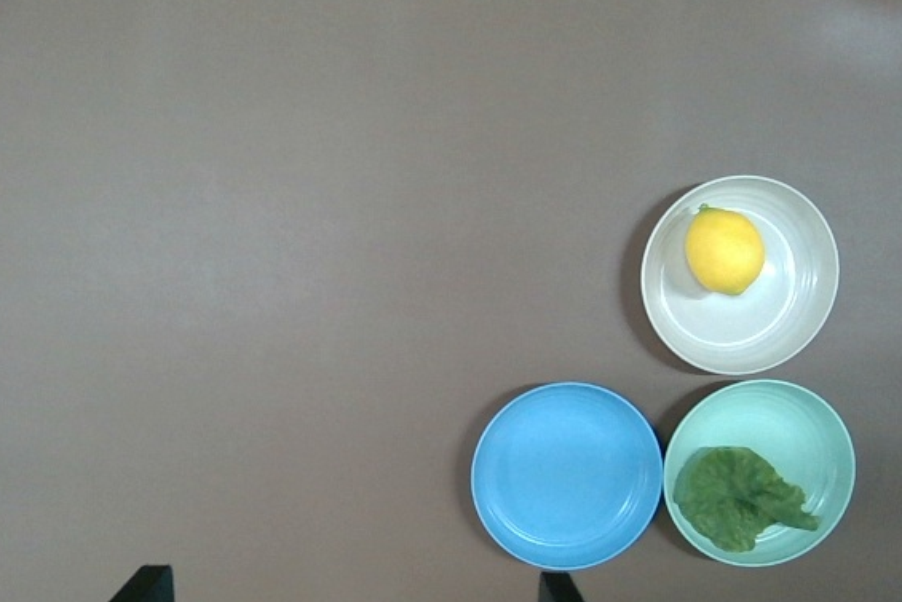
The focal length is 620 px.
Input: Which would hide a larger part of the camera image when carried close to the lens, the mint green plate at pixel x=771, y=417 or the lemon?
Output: the mint green plate
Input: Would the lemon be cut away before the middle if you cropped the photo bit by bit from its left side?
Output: no
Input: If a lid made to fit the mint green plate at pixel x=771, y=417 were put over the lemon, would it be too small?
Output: no
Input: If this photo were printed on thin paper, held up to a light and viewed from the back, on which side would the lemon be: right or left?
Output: left
